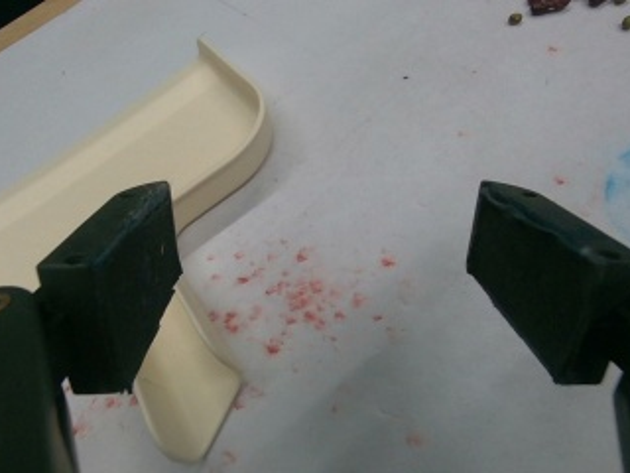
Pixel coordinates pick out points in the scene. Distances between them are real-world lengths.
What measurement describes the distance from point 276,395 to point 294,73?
0.16 metres

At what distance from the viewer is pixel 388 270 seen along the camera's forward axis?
153mm

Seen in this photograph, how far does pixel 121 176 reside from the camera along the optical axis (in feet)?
0.69

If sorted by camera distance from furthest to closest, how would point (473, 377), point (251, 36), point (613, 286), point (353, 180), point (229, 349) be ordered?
point (251, 36) > point (353, 180) > point (229, 349) > point (473, 377) > point (613, 286)

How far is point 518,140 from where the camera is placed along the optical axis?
6.66 inches

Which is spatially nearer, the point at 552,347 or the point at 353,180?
the point at 552,347

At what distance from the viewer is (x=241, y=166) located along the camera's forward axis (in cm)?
17.9

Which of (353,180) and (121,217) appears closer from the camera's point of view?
(121,217)

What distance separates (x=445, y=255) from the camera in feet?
0.50

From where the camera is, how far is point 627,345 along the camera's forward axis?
0.07 metres

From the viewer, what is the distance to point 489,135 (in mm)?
174

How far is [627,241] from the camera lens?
14.0 centimetres

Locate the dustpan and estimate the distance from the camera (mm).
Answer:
(99,186), 210 mm

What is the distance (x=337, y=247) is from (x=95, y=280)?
10.3 cm

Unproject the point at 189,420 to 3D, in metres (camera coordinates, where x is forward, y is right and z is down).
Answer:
(0.139, -0.041, 0.061)

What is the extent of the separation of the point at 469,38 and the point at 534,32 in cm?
2.8

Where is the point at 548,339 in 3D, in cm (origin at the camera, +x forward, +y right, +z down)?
(8.2, 4.4, 2.0)

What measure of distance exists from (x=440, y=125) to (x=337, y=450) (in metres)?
0.13
